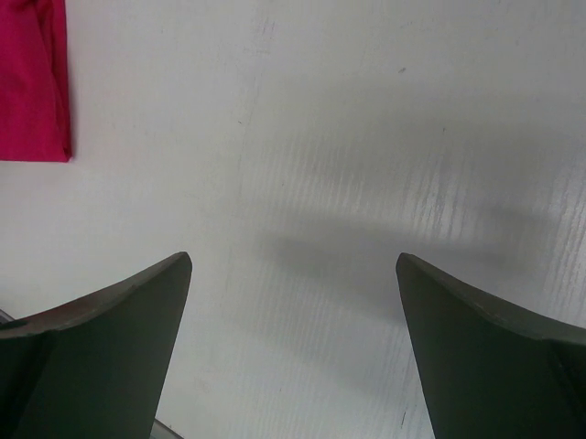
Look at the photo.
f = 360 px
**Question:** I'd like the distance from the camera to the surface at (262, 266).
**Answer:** 21.3 centimetres.

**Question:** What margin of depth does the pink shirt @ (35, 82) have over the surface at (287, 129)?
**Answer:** 8.7 centimetres.

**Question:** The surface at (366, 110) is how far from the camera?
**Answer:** 18.1 centimetres.

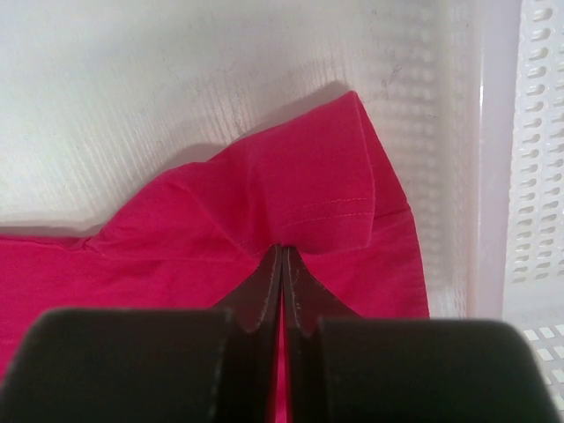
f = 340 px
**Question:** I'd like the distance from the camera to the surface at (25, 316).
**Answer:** 26.2 centimetres.

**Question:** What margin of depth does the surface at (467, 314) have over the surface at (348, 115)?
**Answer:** 8.8 centimetres.

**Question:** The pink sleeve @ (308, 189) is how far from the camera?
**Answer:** 16.3 centimetres.

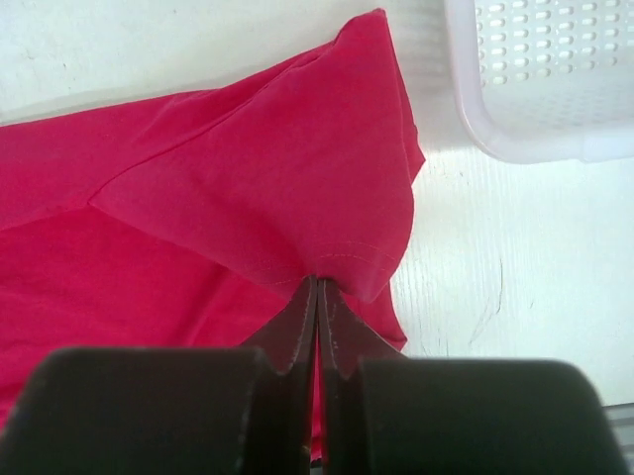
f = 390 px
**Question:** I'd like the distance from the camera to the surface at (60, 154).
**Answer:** 27.8 centimetres.

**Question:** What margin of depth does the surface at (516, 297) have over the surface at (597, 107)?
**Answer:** 6.5 centimetres.

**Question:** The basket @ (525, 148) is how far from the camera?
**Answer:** 19.3 centimetres.

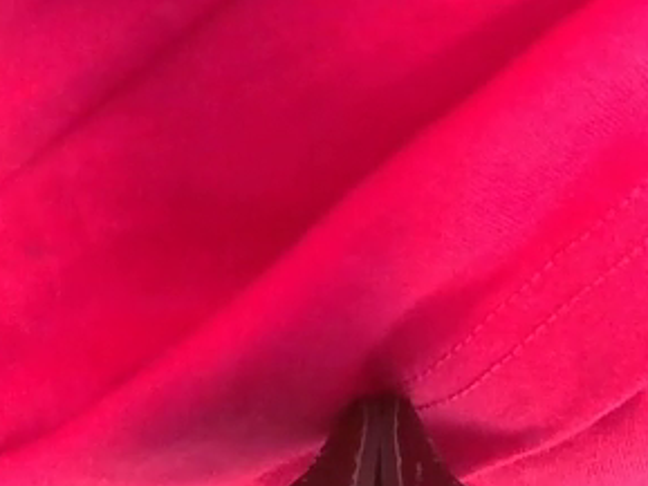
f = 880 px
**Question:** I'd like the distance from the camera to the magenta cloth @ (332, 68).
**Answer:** 12.4 centimetres.

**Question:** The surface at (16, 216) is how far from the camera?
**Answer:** 13.5 centimetres.

